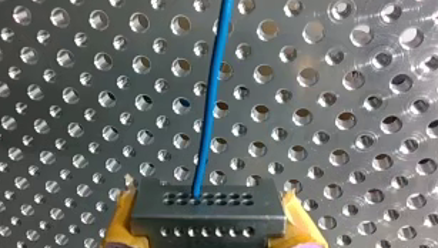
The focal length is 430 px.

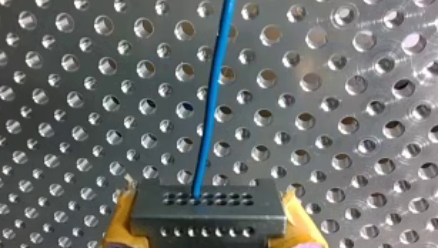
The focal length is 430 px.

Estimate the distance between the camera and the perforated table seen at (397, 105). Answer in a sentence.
The camera is separated from the perforated table seen at (397, 105) by 0.201 m.
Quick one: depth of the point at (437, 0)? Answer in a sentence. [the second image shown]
From the lens, the point at (437, 0) is about 0.181 m away.
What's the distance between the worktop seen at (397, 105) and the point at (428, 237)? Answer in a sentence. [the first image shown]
The worktop seen at (397, 105) and the point at (428, 237) are 0.077 m apart.
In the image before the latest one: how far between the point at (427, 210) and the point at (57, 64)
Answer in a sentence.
Going straight from the point at (427, 210) to the point at (57, 64) covers 0.201 m.
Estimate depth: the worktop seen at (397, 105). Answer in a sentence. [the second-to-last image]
Relative to the camera, the worktop seen at (397, 105) sits at a depth of 0.200 m.
